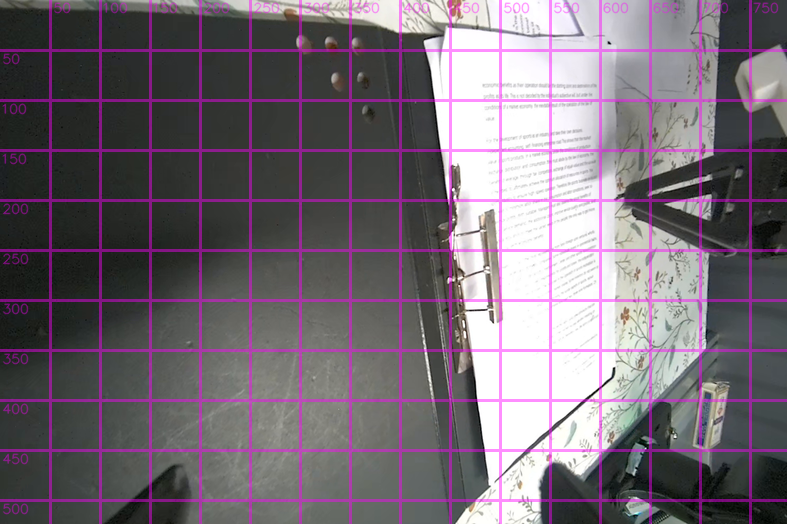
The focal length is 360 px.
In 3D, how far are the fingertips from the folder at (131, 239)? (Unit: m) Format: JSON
{"value_m": 0.12}
